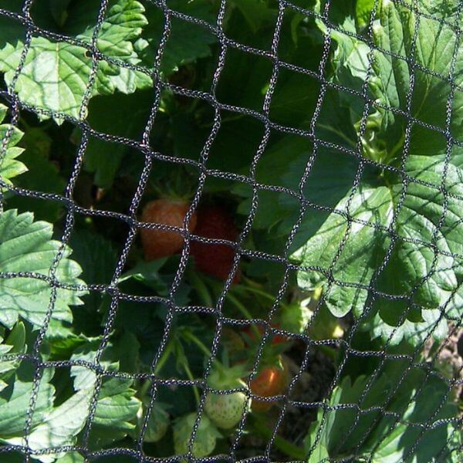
<question>What is the depth value of the strawberry stem at (x=203, y=349)?</question>
<answer>roughly 557 millimetres</answer>
<question>Exceeds 40 millimetres in width: the unripe green strawberry at (x=226, y=402)?</question>
<answer>no</answer>
<question>The plant stem at (x=278, y=440) or the green leaf at (x=353, y=249), which one's closer?</question>
<answer>the green leaf</answer>
<question>Q: distance between the red strawberry at (x=214, y=252) and the green leaf at (x=353, y=249)?</question>
<answer>roughly 88 millimetres</answer>
<question>Measure longest side of the unripe green strawberry at (x=226, y=402).</question>
<answer>roughly 27 millimetres</answer>
